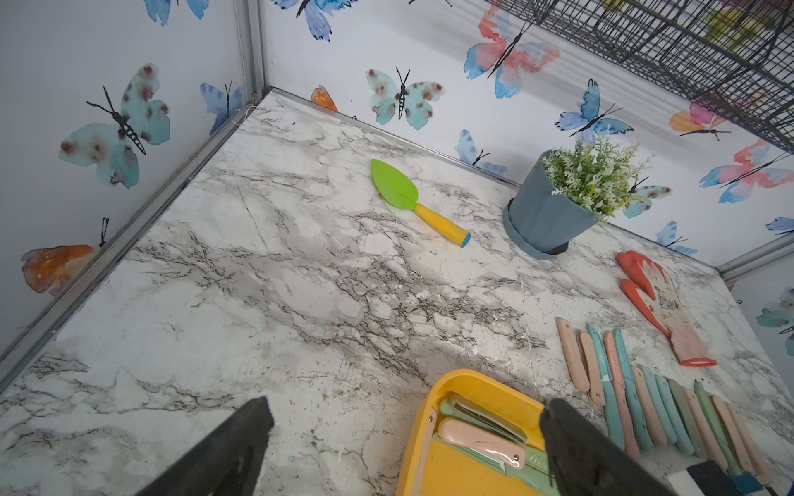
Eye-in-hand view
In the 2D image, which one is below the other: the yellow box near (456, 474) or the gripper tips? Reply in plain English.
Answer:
In the 2D image, the yellow box near (456, 474) is below the gripper tips.
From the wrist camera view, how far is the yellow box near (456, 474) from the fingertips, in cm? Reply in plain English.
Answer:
The yellow box near (456, 474) sits 25.5 cm from the gripper's fingertips.
